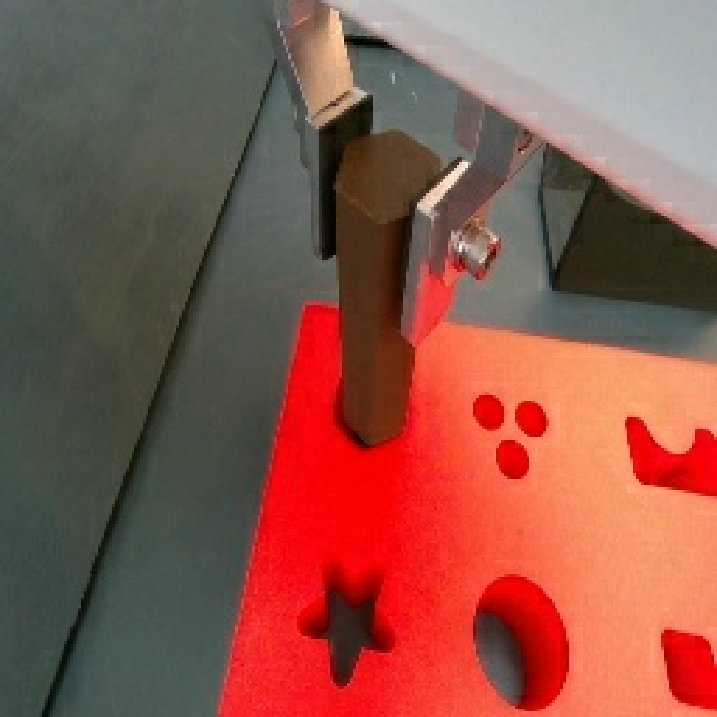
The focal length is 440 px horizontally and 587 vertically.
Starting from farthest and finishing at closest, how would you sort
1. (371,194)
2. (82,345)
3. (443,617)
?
(82,345)
(443,617)
(371,194)

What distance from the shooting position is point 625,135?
2.39 inches

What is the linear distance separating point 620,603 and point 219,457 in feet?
0.655

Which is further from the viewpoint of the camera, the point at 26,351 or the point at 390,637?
the point at 26,351

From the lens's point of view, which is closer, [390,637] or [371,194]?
[371,194]

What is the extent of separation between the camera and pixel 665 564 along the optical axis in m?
0.176

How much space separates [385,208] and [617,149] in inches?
2.60

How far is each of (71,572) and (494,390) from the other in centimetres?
21.4

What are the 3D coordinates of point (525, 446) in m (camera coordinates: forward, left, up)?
(0.199, -0.080, -0.029)

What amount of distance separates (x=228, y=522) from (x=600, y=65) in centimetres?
22.2

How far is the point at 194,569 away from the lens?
224 millimetres

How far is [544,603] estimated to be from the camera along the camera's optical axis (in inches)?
6.86

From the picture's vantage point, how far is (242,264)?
316 mm

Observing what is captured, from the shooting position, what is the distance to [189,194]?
307mm

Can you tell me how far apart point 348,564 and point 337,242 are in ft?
0.323

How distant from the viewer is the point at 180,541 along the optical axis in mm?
230

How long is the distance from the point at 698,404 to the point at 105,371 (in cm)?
30.4

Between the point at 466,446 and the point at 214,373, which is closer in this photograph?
the point at 466,446

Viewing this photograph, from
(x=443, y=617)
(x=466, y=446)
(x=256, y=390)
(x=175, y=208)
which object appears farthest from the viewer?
(x=175, y=208)

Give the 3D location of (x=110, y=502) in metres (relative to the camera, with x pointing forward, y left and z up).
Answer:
(0.228, 0.125, -0.055)

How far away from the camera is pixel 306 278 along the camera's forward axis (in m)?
0.310

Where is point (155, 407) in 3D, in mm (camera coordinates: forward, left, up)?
(265, 118, -21)

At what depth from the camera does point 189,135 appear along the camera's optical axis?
0.318 metres
